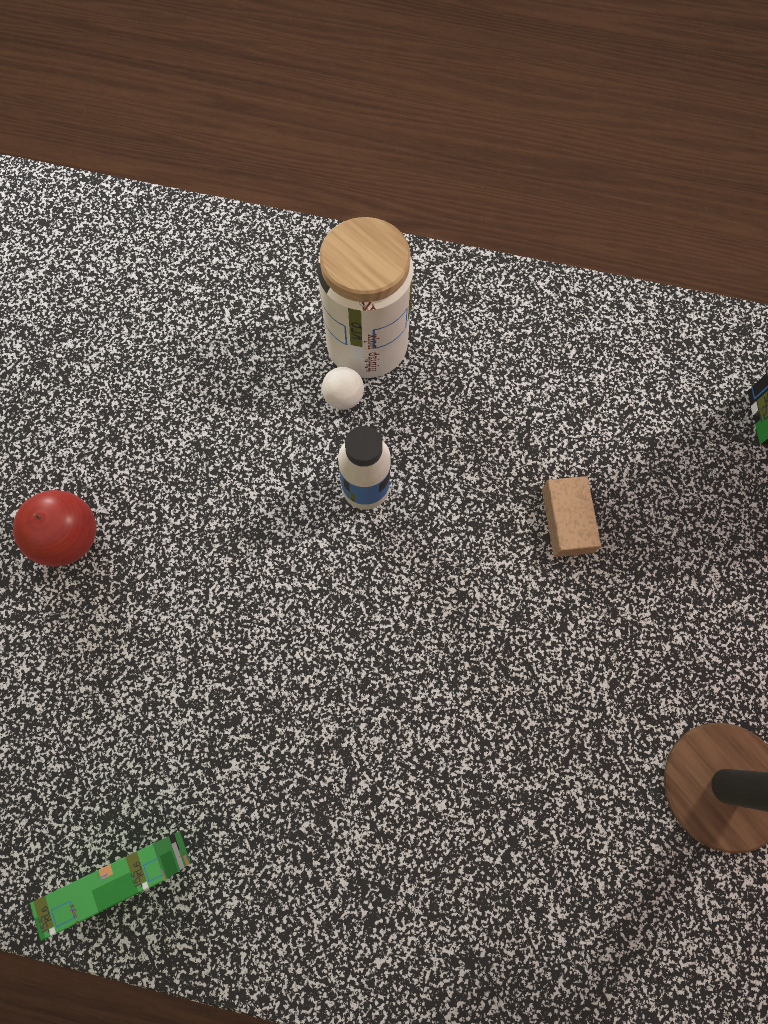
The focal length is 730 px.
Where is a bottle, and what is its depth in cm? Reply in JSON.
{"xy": [364, 468], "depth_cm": 58.8}
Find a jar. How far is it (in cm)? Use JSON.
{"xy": [366, 295], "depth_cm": 58.0}
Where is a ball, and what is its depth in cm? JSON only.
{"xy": [342, 388], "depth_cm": 66.6}
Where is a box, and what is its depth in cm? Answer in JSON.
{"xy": [571, 516], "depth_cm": 64.4}
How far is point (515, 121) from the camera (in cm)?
166.6
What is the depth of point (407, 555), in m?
0.658
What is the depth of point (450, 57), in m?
1.722
